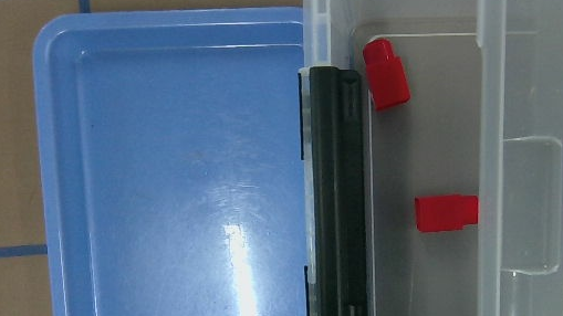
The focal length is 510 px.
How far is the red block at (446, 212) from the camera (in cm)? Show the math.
True span ~ 3.0 cm
Endpoints: (446, 196), (448, 230)
Apparent span = sqrt((448 - 446)**2 + (230 - 196)**2) = 34 px
Depth = focal length * true span / apparent span = 510 * 3.0 / 34 = 45.0 cm
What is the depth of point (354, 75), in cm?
31.4
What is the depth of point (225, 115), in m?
0.472
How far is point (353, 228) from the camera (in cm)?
31.7
